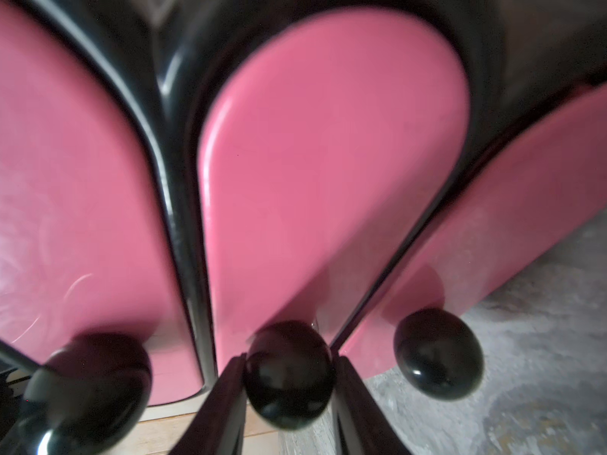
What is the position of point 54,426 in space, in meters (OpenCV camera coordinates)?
(-0.063, 0.047, 0.062)

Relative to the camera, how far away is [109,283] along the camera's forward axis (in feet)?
0.195

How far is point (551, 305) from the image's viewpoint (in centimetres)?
9.8

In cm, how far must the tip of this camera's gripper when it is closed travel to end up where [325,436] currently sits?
29.4

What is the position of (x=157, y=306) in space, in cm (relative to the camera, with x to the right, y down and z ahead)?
(-4.2, 2.1, 7.1)

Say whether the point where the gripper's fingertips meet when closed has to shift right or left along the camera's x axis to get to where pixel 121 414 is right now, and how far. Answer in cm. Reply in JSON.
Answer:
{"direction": "left", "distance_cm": 4.7}

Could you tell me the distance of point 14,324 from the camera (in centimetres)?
6.3

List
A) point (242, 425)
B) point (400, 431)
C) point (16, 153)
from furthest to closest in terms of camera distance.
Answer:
point (400, 431)
point (242, 425)
point (16, 153)

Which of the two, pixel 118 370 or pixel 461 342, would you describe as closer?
pixel 118 370

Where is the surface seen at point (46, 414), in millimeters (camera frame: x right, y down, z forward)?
(-66, 45, 62)

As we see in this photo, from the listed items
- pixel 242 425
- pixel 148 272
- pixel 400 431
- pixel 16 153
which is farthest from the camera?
pixel 400 431

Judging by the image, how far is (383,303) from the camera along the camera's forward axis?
0.096 metres

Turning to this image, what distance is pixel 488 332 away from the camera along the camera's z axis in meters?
0.121

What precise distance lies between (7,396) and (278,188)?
0.196 m

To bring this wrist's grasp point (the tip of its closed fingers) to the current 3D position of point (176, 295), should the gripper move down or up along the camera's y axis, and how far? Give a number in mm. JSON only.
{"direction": "up", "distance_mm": 32}

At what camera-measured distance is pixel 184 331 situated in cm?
8.5

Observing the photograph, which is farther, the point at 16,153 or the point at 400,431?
the point at 400,431

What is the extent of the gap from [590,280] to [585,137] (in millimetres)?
55

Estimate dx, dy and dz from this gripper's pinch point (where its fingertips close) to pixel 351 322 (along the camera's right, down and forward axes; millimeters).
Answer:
(23, -14, 7)

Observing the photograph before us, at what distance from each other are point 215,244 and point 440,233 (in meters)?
0.059

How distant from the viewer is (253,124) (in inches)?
1.64

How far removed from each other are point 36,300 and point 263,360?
0.060 m

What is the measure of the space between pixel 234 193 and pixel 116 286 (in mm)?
41

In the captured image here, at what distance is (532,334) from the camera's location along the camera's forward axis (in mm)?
104

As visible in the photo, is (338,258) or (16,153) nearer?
(16,153)

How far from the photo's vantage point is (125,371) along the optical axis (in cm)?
7.2

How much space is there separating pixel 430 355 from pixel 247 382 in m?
0.065
